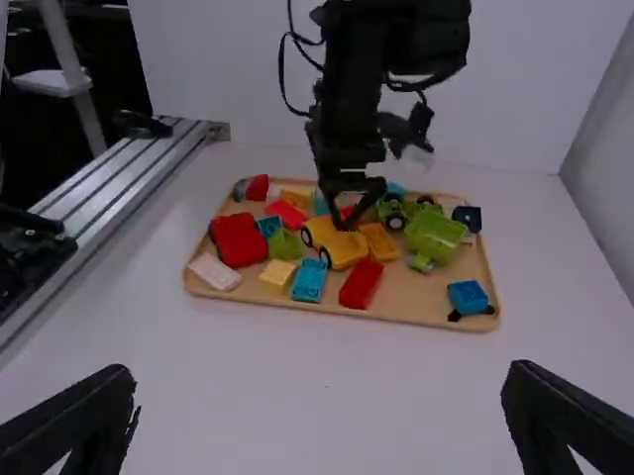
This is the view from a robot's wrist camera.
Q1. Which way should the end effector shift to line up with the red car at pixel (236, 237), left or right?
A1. Going by the photo, left.

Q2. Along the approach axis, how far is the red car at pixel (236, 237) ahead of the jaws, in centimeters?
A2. Around 38.2 cm forward.

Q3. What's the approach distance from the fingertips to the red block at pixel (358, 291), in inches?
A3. Around 11.9 in forward.

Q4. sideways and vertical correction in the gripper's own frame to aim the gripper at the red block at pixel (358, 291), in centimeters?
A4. Aligning the claw with the red block at pixel (358, 291) in the tool frame takes 4.3 cm right and 17.0 cm down.

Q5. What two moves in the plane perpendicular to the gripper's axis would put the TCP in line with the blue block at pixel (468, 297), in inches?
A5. The gripper should go 6.5 in right and 6.8 in down.

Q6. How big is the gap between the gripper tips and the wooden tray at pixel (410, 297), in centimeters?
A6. Distance is 38.5 cm.

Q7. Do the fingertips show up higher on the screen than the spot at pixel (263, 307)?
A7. No.

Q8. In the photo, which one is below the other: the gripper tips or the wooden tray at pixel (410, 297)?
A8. The gripper tips appear below the wooden tray at pixel (410, 297) in the photo.

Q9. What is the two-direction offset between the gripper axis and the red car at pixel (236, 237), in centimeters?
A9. To line the gripper up with the red car at pixel (236, 237) in its own frame, it should move 10.8 cm left and 14.0 cm down.

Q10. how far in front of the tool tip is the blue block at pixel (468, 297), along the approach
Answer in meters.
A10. Approximately 0.293 m.

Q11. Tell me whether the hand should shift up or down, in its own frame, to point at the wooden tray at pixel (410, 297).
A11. It's down.

